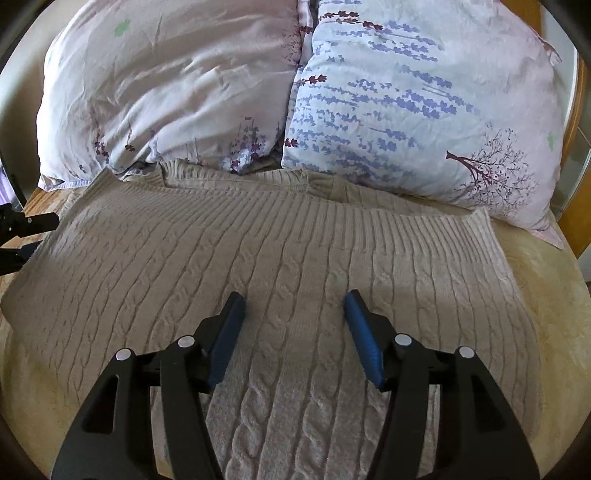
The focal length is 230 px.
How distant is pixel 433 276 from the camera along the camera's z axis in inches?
4.93

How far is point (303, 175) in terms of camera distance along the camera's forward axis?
202mm

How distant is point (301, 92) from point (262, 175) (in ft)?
0.307

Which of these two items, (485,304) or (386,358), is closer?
(386,358)

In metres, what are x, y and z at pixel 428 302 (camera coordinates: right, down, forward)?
(0.077, 0.037, 0.112)

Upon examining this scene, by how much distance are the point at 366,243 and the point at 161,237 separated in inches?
5.70

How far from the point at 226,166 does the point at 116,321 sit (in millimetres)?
185

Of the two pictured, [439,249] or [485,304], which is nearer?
[485,304]

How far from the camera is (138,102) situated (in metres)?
0.176

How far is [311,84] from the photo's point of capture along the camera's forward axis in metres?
0.175

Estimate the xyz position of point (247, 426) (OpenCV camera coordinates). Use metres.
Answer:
(-0.020, 0.079, 0.070)

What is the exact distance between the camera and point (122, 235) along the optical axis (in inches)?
5.60

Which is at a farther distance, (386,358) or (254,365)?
(254,365)

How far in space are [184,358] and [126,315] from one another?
0.223 feet

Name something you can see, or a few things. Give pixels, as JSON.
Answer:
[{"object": "beige cable-knit sweater", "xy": [288, 258]}]

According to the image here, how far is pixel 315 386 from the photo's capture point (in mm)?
85

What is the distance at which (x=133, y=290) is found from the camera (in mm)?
110

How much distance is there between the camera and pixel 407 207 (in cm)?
18.3
